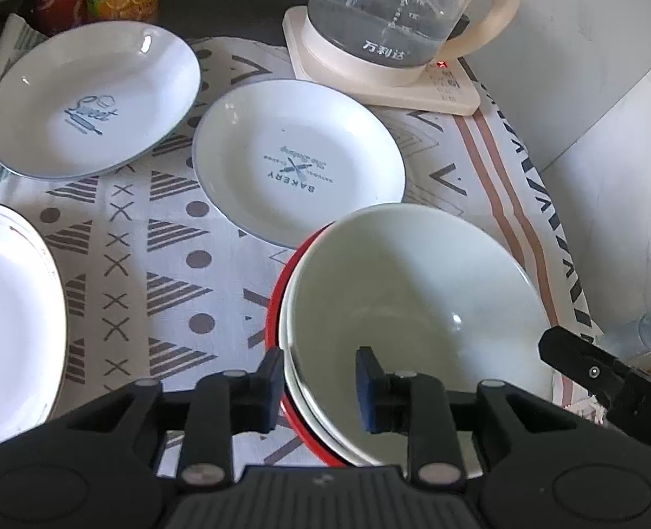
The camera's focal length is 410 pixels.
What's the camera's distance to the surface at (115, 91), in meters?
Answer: 0.317 m.
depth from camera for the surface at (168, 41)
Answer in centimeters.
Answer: 31.9 cm.
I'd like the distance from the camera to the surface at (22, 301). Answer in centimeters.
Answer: 22.5 cm.
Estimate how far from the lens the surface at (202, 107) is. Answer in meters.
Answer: 0.337 m.
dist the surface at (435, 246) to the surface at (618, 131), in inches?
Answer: 34.1 in.
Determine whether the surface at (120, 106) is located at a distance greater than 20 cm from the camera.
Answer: Yes.
